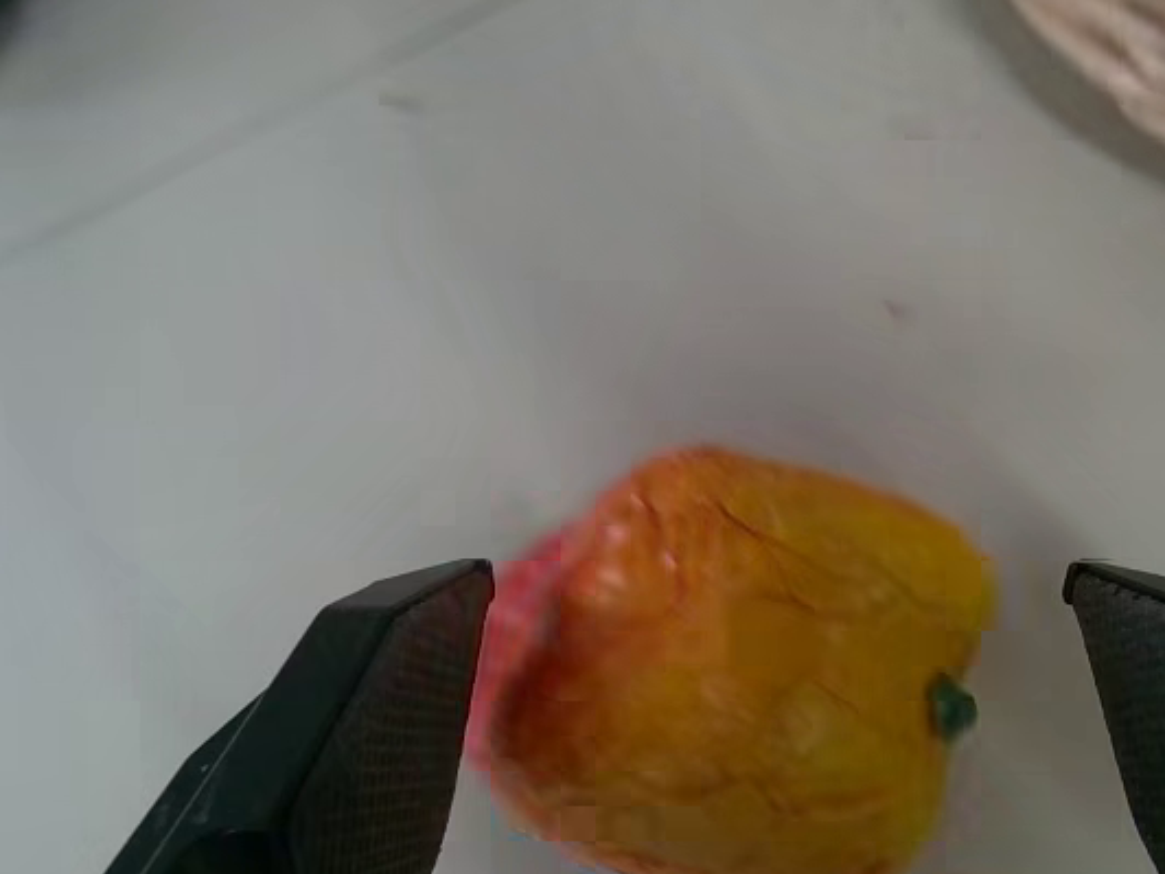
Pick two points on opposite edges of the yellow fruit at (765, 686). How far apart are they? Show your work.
Actual span ≈ 5.4 cm
Edge pixels: (493, 607), (945, 739)
Span in the image = √((945 - 493)² + (739 - 607)²) = 471 px
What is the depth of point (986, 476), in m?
0.13
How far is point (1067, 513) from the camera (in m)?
0.12
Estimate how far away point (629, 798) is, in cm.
8.7
